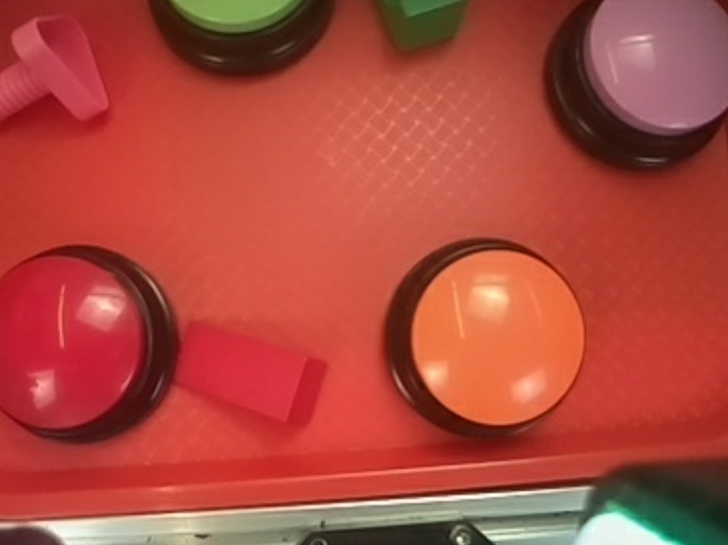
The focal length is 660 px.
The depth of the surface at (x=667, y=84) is 285mm.
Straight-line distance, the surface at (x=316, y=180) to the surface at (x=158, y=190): 74mm.
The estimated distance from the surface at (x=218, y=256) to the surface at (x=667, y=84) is 209mm.
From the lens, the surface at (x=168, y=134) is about 312mm away.
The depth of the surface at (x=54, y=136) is 309mm.
